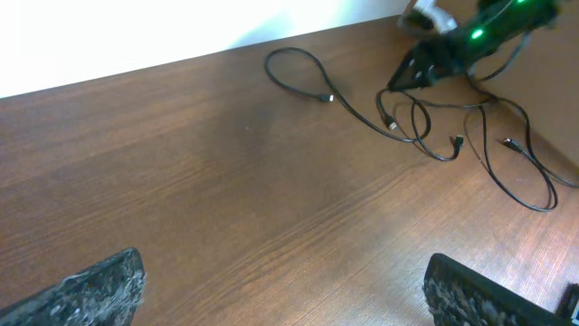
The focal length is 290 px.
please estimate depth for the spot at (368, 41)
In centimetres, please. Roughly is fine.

About 79 centimetres from the camera.

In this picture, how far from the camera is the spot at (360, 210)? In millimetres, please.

Roughly 489 millimetres.

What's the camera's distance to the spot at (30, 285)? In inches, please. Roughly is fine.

Roughly 13 inches from the viewpoint.

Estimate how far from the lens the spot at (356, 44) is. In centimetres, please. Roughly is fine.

Around 76 centimetres.

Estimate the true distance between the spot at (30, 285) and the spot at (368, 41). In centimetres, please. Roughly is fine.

It's about 83 centimetres.

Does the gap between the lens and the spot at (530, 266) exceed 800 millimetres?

No

